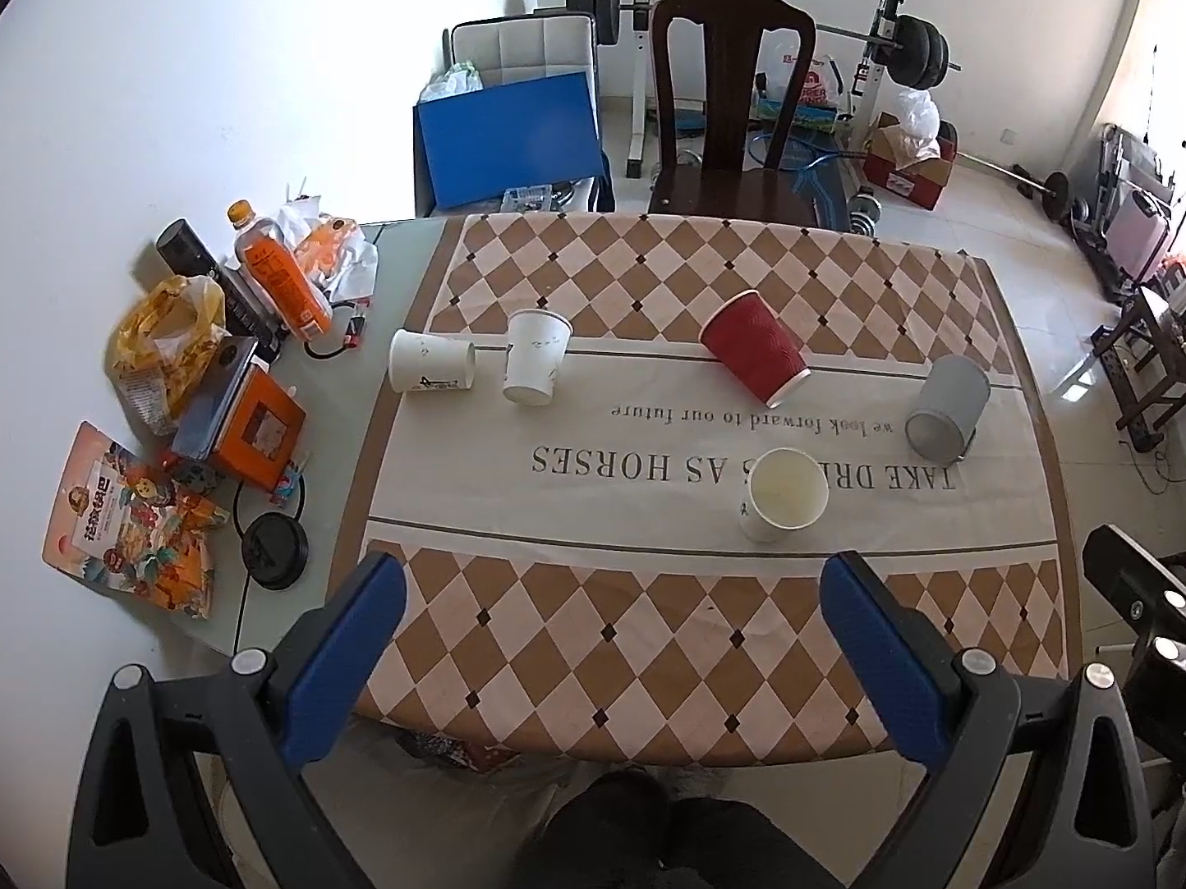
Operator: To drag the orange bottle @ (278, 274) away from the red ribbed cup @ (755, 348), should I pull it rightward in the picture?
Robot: no
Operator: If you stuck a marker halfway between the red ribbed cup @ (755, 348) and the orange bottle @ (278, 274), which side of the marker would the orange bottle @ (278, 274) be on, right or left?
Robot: left
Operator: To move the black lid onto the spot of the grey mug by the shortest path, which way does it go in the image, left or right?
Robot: right
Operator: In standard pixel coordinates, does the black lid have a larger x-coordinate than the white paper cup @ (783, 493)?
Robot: no
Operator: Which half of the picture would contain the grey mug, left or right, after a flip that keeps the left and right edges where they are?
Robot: right
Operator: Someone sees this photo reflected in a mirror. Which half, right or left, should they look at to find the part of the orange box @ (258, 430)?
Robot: right
